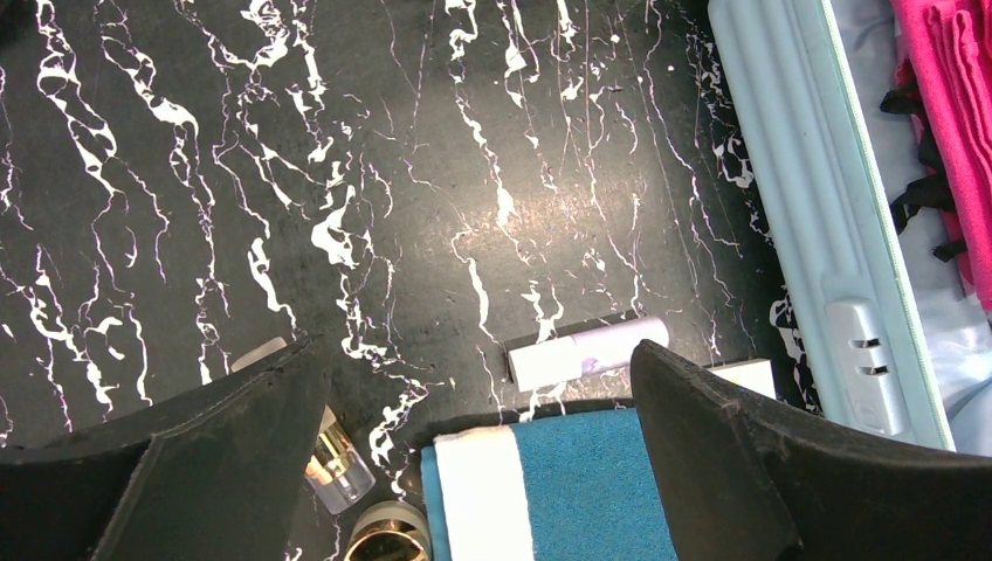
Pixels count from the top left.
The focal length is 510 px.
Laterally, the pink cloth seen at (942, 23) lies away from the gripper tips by 30.4 centimetres right.
